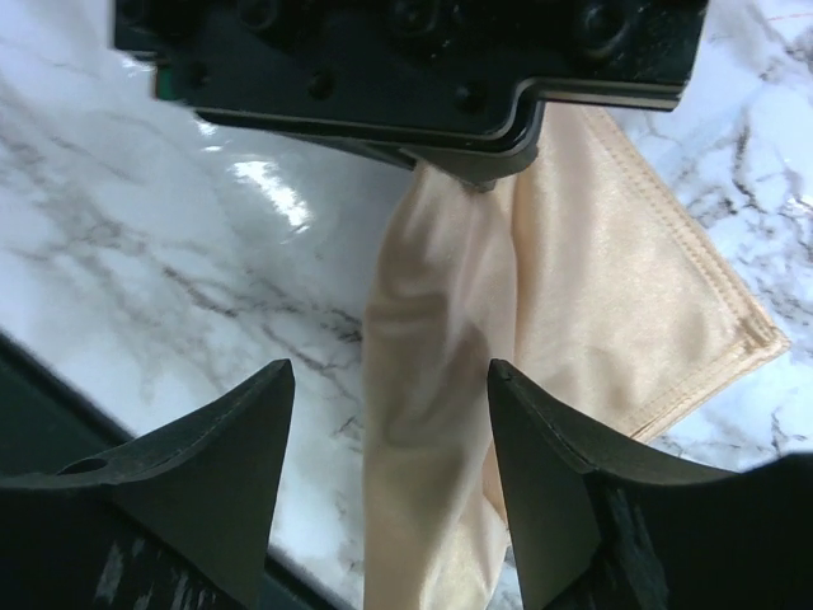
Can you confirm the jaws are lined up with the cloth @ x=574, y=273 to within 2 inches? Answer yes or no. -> no
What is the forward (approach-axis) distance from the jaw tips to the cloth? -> roughly 1.7 inches
